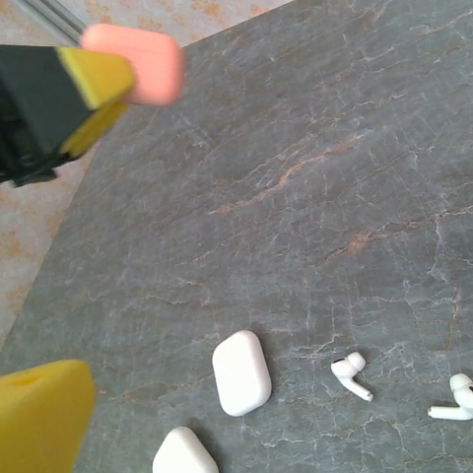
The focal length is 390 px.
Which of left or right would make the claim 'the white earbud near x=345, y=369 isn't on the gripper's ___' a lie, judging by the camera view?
right
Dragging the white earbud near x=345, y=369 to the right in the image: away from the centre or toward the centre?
away from the centre
